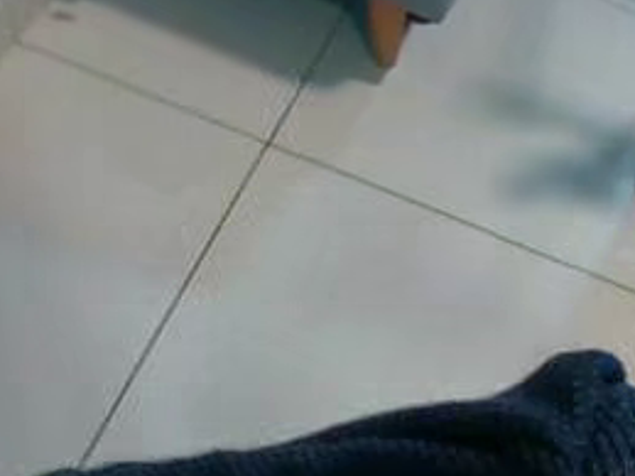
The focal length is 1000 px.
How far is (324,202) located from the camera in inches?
46.34

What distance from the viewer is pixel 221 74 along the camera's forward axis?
1245mm

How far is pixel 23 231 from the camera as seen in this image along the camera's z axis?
1080mm

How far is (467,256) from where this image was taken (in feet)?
3.867

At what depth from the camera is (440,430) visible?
0.356 feet

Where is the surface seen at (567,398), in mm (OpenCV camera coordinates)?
(27, 17, 103)

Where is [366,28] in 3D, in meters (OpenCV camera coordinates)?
(0.068, -0.272, 1.337)

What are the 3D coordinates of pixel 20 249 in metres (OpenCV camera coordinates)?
(-0.291, 0.014, 1.069)

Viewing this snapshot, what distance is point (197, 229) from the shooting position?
3.683ft

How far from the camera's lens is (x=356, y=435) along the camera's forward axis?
0.121m

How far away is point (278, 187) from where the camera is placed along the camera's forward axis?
3.849 feet

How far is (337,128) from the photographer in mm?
1239

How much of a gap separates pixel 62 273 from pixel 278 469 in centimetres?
97.6
